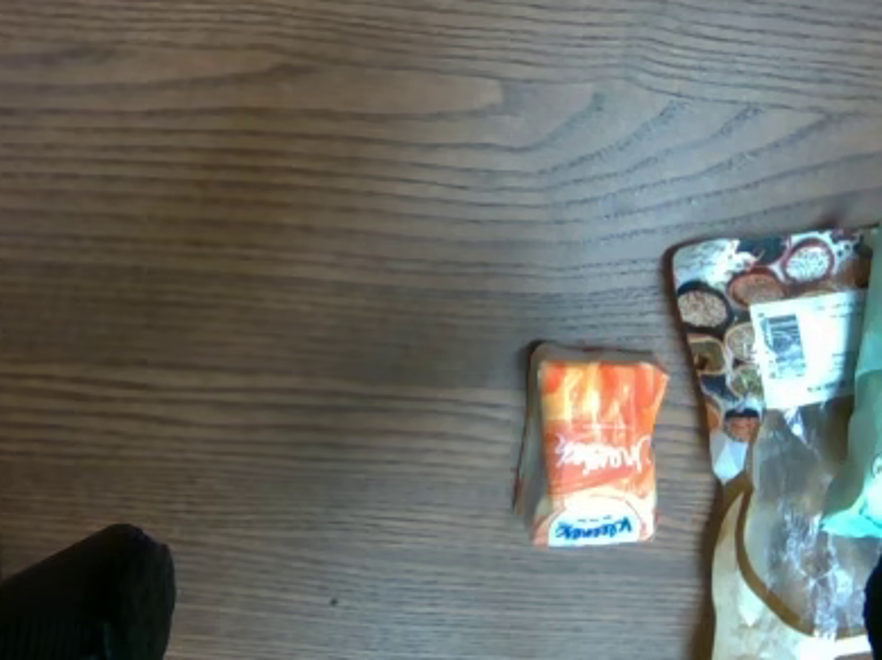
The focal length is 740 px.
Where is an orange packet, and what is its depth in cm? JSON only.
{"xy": [597, 388], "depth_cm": 27.4}
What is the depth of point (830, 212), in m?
0.301
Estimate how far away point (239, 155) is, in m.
0.282
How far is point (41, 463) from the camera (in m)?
0.294
